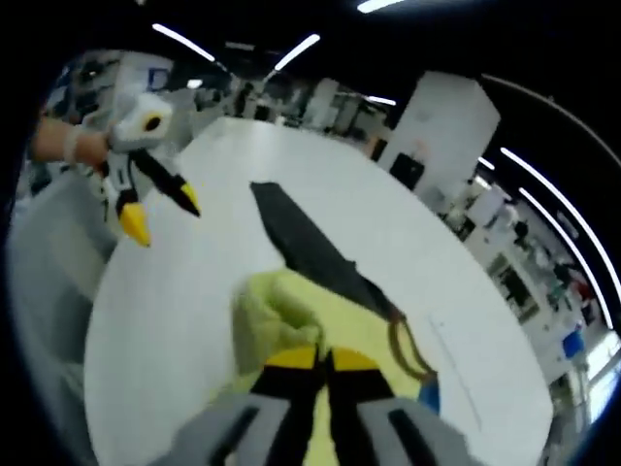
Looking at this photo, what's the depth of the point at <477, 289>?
~0.55 meters
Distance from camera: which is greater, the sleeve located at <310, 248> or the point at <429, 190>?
the point at <429, 190>
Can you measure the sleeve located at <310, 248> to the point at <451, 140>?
~2.88 meters
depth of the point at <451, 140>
~2.03 meters
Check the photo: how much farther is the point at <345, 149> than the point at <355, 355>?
~1.31 meters
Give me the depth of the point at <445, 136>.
~2.00 meters
